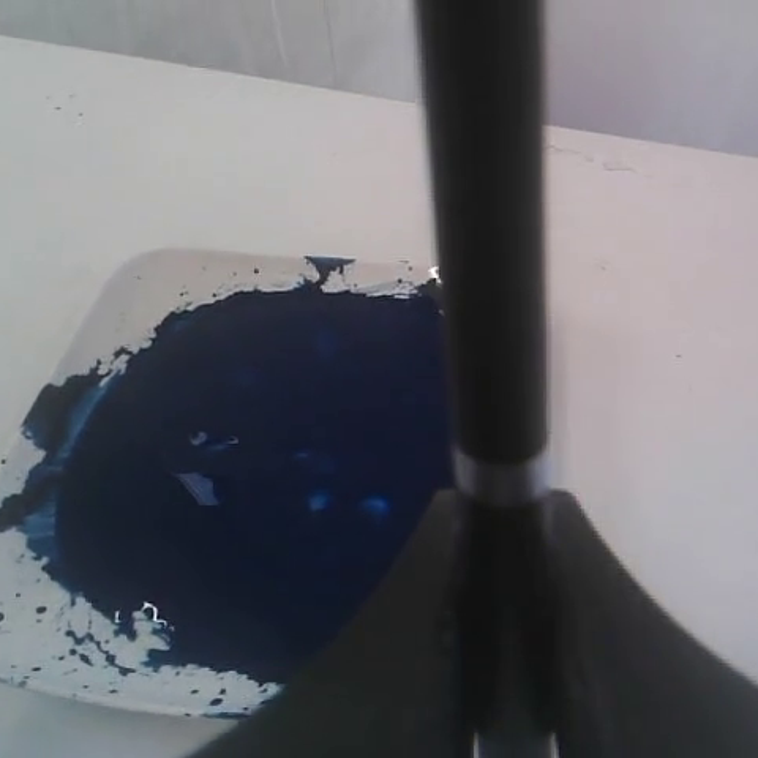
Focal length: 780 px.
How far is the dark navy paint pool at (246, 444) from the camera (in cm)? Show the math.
Physical size ≈ 19.9 cm
Opposite edges: (108, 613), (367, 297)
Apparent size = √((367 - 108)² + (613 - 297)²) = 409 px
Distance = focal length × physical size / apparent size = 780 × 19.9 / 409 = 38.0 cm
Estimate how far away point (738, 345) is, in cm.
42.9
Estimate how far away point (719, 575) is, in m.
0.341
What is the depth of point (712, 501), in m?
0.365
